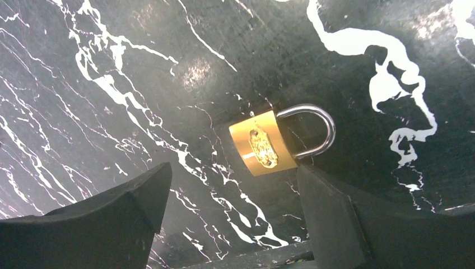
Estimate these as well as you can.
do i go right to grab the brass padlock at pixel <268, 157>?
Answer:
Yes
